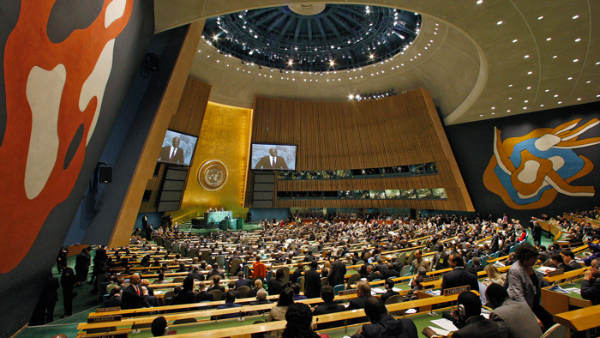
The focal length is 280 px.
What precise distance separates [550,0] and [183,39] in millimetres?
11232

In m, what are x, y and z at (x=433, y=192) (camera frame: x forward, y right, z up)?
(21.78, 10.33, -1.83)

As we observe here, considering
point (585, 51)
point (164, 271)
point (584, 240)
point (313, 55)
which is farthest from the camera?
point (313, 55)

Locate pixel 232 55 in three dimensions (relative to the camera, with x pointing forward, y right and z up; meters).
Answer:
(21.88, -5.24, 8.84)

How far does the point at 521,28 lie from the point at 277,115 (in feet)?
64.1

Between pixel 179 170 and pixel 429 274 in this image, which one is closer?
pixel 429 274

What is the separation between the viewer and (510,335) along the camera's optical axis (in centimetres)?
235

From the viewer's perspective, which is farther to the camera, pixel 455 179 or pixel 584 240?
pixel 455 179

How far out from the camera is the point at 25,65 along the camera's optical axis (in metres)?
2.55

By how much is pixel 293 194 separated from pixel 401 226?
41.4ft

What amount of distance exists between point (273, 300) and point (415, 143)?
20.9 meters

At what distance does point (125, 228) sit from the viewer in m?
7.84

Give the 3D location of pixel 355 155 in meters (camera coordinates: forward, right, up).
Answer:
(26.45, 5.20, 1.25)

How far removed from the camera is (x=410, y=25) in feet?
60.4

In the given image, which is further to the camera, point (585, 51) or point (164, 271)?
point (585, 51)

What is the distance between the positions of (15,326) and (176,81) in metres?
6.85

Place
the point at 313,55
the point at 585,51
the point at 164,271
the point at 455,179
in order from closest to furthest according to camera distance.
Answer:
1. the point at 164,271
2. the point at 585,51
3. the point at 455,179
4. the point at 313,55

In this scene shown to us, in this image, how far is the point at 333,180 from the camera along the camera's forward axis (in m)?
27.2

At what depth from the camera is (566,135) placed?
1664 centimetres

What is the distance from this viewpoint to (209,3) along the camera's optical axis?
7.45 metres

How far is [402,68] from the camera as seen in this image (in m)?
22.0

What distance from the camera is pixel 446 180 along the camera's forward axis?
2081 cm

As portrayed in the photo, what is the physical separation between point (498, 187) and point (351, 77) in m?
13.9
